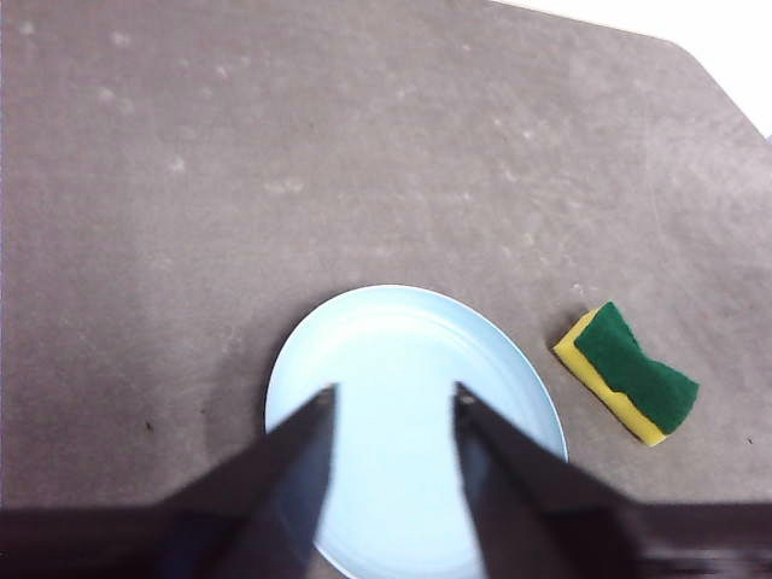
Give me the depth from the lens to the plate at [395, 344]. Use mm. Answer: 388mm
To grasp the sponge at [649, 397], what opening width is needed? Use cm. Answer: 5.0cm
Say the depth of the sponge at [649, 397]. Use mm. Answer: 434mm
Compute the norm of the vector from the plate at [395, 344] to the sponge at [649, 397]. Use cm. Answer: 21.1cm
